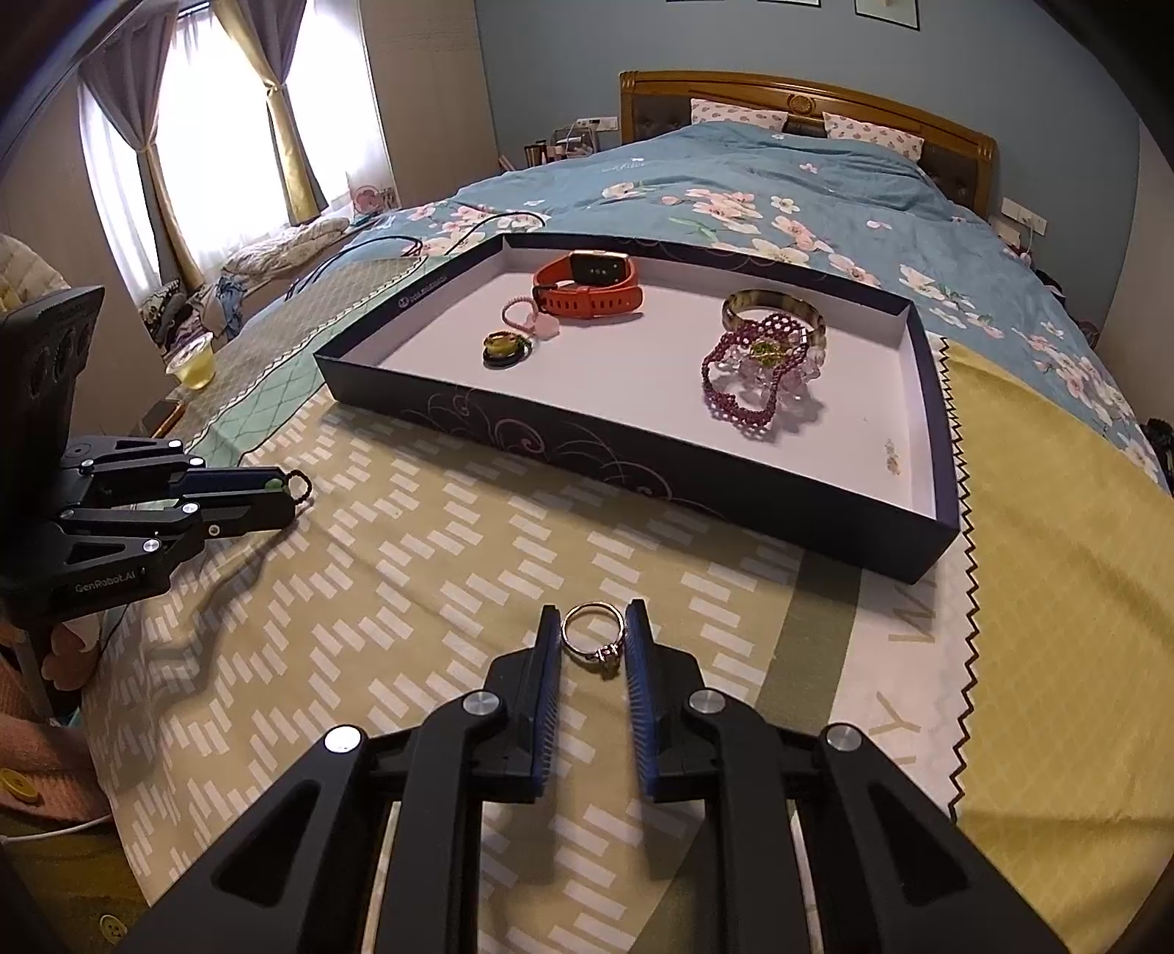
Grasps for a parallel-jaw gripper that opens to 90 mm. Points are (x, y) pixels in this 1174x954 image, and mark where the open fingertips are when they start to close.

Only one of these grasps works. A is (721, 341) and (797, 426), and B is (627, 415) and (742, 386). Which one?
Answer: A

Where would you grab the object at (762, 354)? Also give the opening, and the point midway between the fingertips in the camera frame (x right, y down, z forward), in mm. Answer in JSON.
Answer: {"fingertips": [[682, 360], [840, 398]], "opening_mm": 77, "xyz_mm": [79, -60, 190]}

